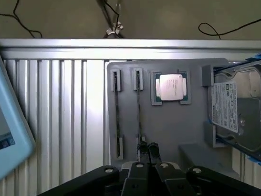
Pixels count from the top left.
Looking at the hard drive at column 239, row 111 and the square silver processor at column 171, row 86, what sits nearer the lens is the hard drive.
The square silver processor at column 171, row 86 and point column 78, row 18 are 1.107 meters apart.
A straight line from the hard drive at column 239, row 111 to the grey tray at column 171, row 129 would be 0.124 meters long.
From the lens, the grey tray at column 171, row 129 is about 0.318 meters away.
